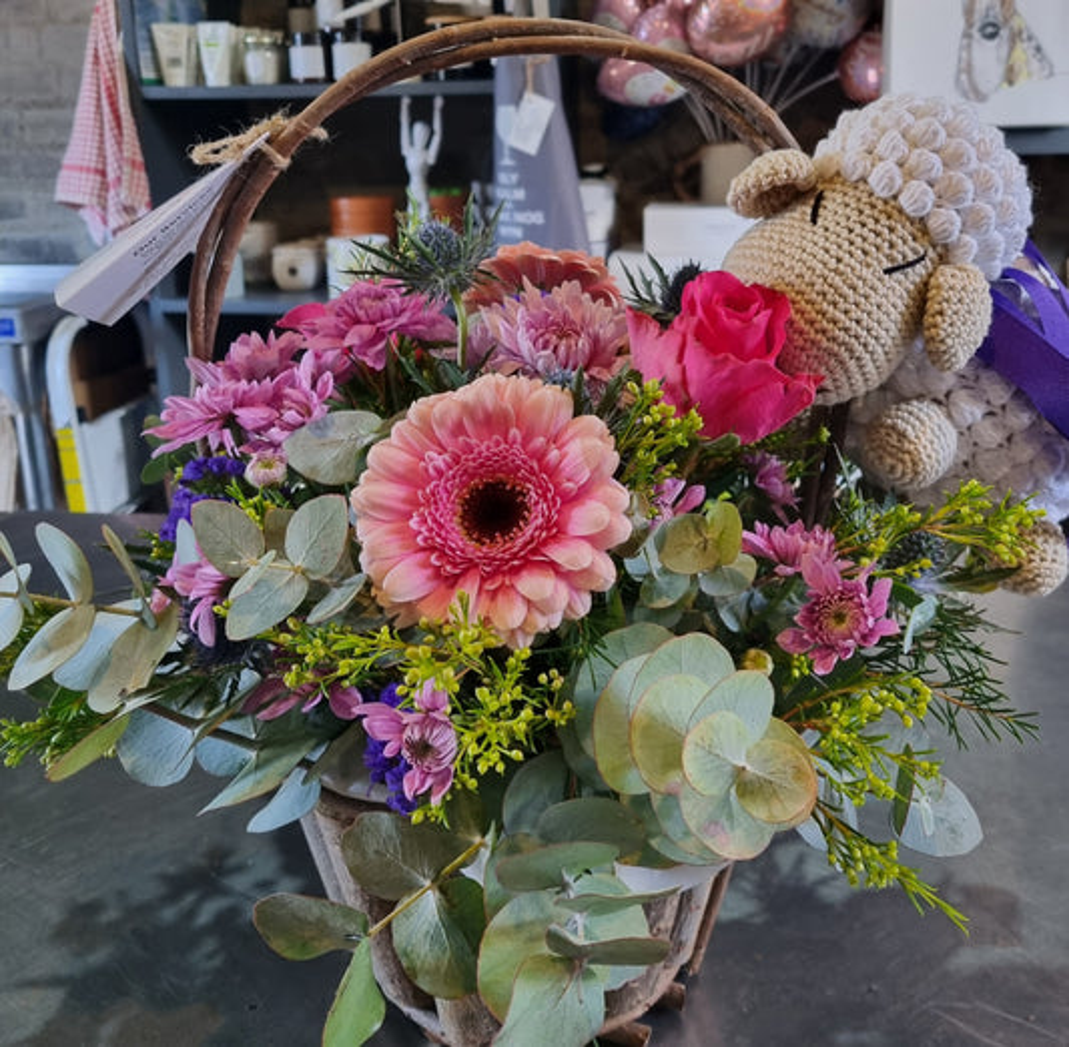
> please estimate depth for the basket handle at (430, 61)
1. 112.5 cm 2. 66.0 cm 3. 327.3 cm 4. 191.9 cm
2
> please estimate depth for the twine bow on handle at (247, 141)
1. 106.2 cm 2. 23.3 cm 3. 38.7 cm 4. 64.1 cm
4
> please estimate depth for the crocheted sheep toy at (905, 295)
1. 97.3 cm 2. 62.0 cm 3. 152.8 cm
2
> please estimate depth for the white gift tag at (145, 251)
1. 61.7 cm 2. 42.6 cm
1
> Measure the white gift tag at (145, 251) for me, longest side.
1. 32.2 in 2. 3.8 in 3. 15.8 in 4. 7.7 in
2
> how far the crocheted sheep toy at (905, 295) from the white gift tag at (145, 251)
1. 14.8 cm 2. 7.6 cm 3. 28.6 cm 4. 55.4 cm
3
